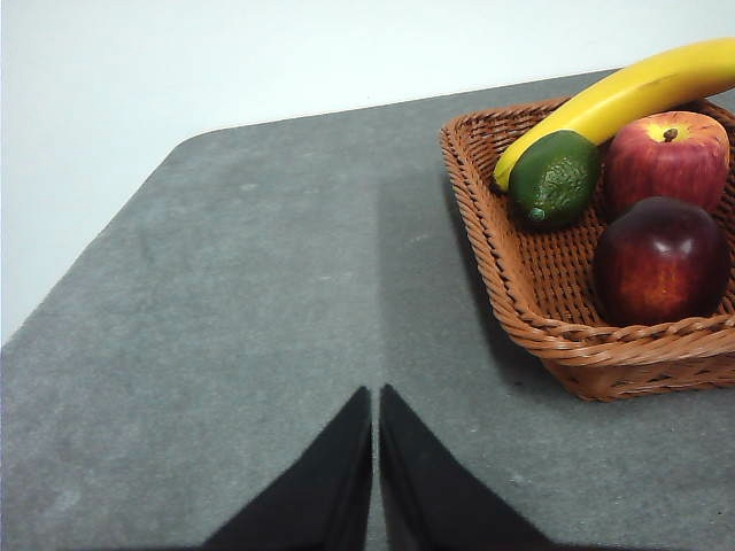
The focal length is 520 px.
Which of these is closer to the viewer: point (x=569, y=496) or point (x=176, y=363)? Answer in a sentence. Looking at point (x=569, y=496) and point (x=176, y=363), the camera sits closer to point (x=569, y=496).
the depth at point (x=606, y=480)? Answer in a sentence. The z-distance from the camera to point (x=606, y=480) is 22.1 cm.
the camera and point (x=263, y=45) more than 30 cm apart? Yes
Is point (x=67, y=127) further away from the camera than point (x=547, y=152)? Yes
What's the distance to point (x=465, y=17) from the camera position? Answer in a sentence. The distance from the camera to point (x=465, y=17) is 65.1 cm.
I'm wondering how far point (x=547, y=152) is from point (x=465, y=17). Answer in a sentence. The Euclidean distance from point (x=465, y=17) to point (x=547, y=152) measures 38.8 cm.
